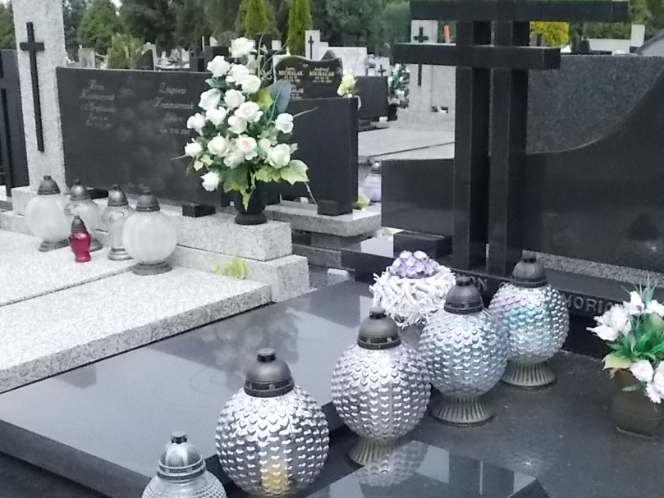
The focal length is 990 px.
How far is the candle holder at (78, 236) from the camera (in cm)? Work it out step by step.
Edges: (79, 216), (79, 263)
Physical size ≈ 21.5 cm
Size in the image = 263 - 216 = 47 px
Distance from the camera = focal length · physical size / size in the image = 990 · 21.5 / 47 = 452.9 cm
